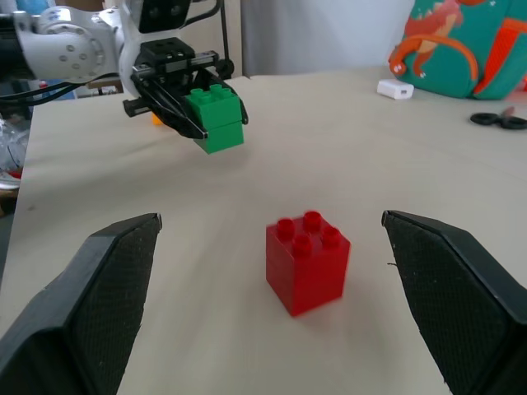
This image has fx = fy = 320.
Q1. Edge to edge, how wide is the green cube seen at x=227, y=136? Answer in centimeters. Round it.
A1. About 2 centimeters.

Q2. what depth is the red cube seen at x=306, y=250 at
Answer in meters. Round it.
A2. About 0.15 meters.

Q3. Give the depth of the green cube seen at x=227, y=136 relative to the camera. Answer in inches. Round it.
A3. About 10 inches.

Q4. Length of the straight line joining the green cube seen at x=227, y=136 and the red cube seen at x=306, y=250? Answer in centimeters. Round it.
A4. About 14 centimeters.

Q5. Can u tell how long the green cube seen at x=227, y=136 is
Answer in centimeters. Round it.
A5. About 4 centimeters.

